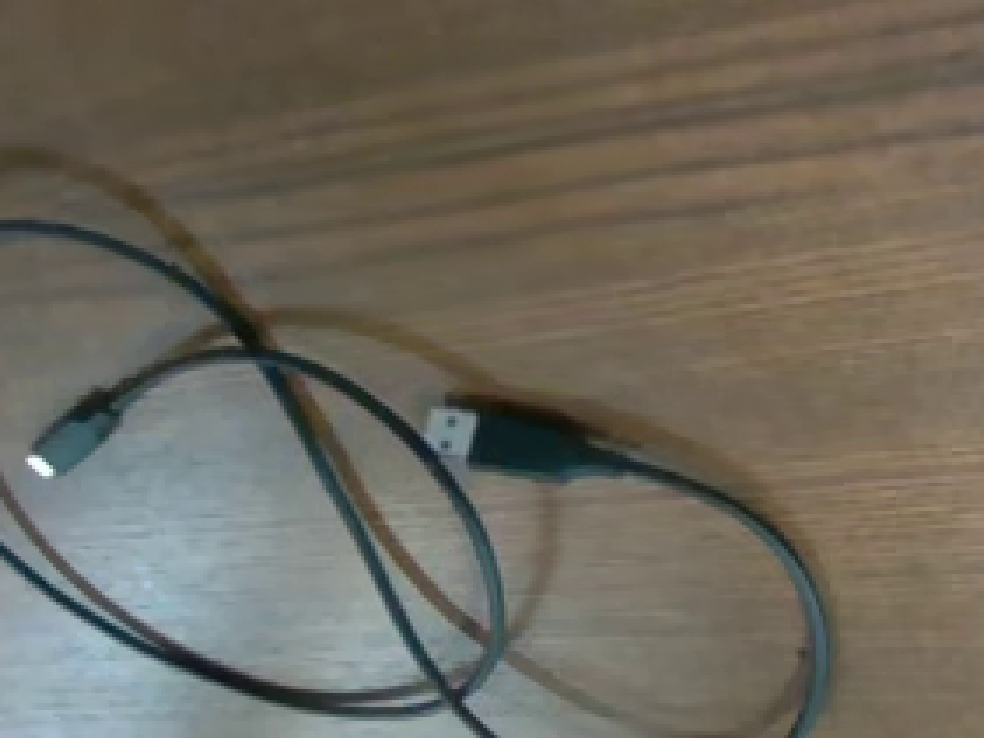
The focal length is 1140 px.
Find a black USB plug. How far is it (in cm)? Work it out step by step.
Location: (516, 438)
Opposite edges: (427, 422), (623, 461)
Apparent span = sqrt((623 - 427)^2 + (461 - 422)^2) = 200 px
Real span: about 4.9 cm
Depth = focal length * real span / apparent span = 1140 * 4.9 / 200 = 27.9 cm
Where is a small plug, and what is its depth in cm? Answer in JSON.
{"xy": [85, 421], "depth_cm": 31.6}
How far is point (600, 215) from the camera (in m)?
0.25
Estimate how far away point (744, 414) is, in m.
0.26
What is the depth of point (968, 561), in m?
0.27
